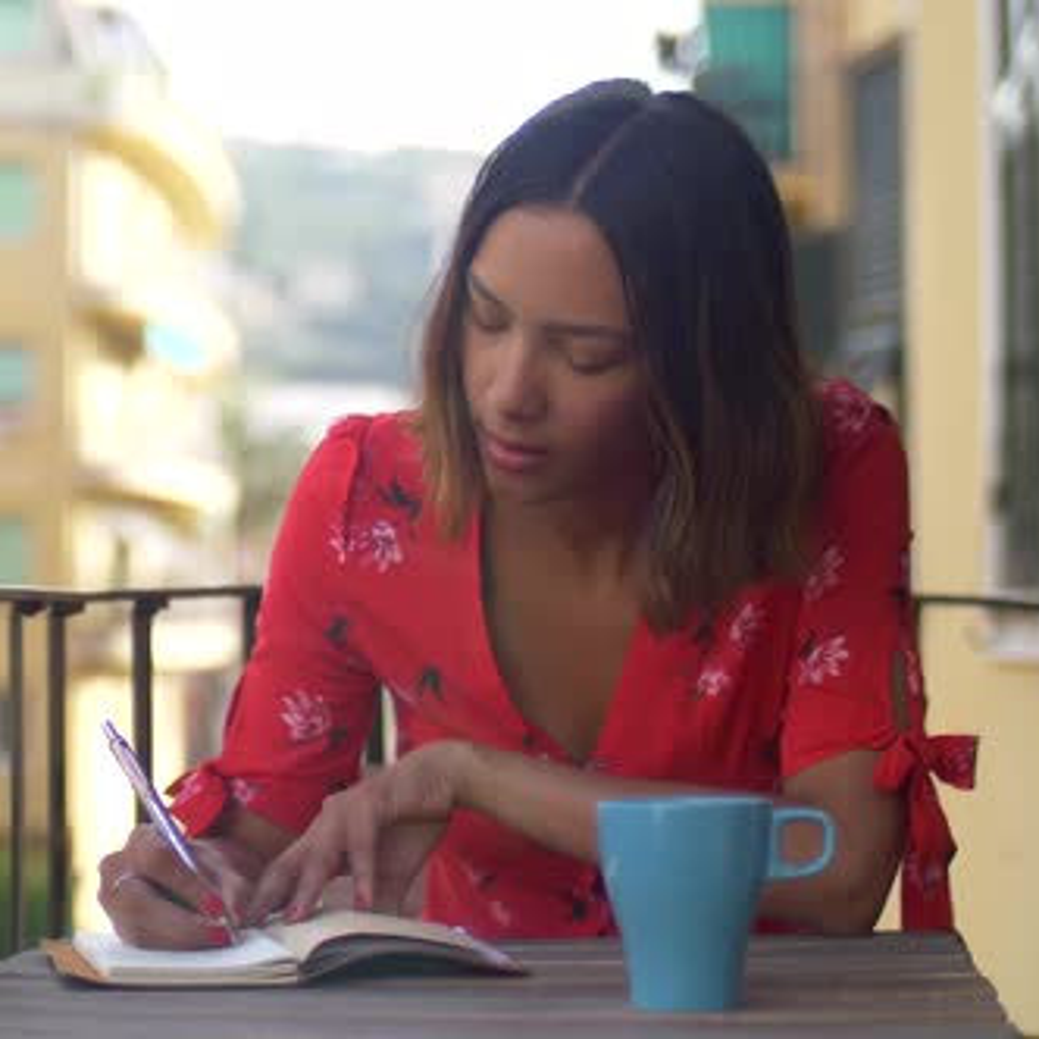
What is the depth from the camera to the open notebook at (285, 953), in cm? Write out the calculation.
Opposite edges: (49, 962), (482, 941)
Physical size across the view: about 26.1 cm
Size in pixels = sqrt((482 - 49)^2 + (962 - 941)^2) = 434 px
Focal length: about 2880 px
Depth = focal length * physical size / size in pixels = 2880 * 26.1 / 434 = 173.2 cm
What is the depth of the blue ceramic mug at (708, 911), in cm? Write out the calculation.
Opposite edges: (597, 845), (836, 846)
Physical size across the view: about 13.1 cm
Size in pixels = sqrt((836 - 597)^2 + (846 - 845)^2) = 239 px
Depth = focal length * physical size / size in pixels = 2880 * 13.1 / 239 = 157.9 cm
